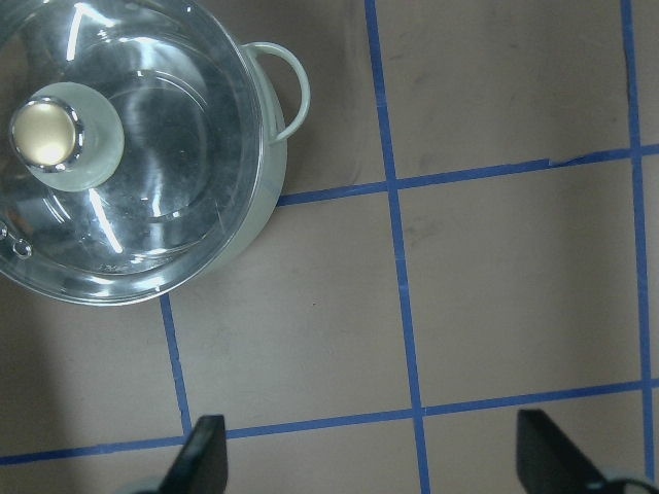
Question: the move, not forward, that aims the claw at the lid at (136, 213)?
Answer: 0.176 m left and 0.064 m up

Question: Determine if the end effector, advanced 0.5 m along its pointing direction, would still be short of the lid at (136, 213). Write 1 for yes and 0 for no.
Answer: 0

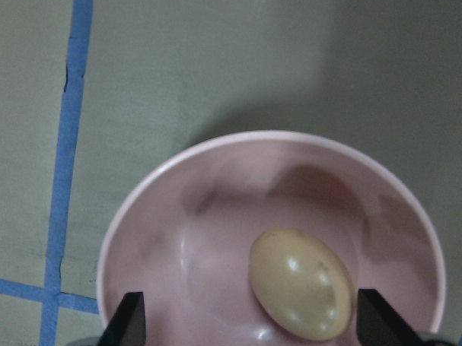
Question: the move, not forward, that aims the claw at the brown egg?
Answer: 0.023 m right and 0.010 m up

